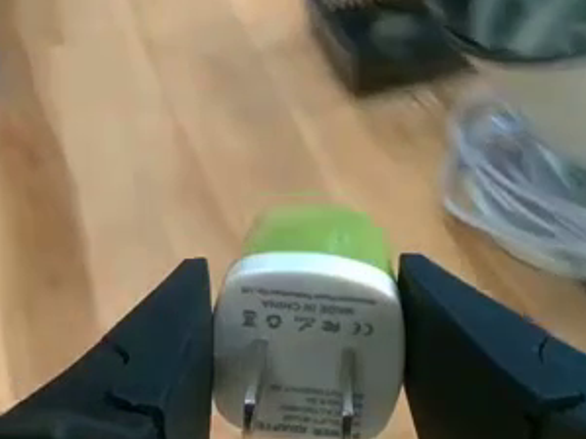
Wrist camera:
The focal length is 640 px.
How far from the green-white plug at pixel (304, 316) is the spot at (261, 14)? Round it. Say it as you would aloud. Thirty-nine centimetres
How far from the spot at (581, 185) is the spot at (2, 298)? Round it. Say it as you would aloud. Twenty-eight centimetres
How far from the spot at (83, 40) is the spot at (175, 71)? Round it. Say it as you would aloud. Eight centimetres
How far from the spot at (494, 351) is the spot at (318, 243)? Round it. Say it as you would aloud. Three centimetres
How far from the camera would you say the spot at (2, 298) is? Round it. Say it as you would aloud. Thirty-one centimetres
